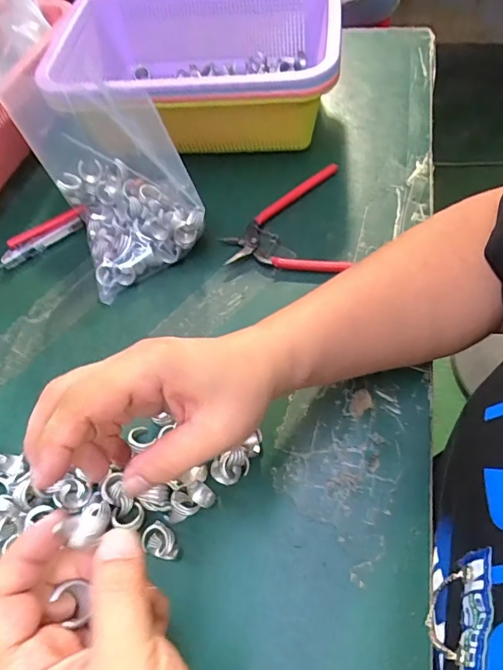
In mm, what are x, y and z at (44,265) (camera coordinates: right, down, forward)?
(-181, -60, 440)

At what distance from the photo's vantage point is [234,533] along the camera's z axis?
0.933 feet

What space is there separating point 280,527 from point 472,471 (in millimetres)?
125

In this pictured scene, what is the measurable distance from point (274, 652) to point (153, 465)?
5.02 inches

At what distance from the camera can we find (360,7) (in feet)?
3.440

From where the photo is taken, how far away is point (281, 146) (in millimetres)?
479

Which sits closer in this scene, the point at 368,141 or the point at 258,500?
the point at 258,500

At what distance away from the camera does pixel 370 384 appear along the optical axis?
33.0 centimetres

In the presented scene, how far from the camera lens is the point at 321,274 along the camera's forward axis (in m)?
0.391

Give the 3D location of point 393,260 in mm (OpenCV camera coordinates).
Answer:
(91, -47, 304)

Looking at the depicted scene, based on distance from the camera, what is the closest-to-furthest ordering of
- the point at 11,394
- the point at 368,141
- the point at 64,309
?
the point at 11,394, the point at 64,309, the point at 368,141

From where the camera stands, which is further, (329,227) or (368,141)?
(368,141)

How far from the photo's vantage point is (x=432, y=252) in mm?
303

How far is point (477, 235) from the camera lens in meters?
0.304

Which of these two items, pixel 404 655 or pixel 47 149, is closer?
pixel 404 655

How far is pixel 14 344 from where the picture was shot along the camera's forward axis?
15.53 inches

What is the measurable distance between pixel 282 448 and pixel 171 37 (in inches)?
18.61

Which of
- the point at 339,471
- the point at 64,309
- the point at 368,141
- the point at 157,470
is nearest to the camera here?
the point at 157,470

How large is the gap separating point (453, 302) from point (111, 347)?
0.836 ft

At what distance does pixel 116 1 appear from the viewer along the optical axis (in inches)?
20.80

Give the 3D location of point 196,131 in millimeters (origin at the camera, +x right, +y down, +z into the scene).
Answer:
(-50, -186, 461)

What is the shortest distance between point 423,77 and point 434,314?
1.268ft

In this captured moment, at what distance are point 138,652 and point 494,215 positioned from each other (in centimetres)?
31.4
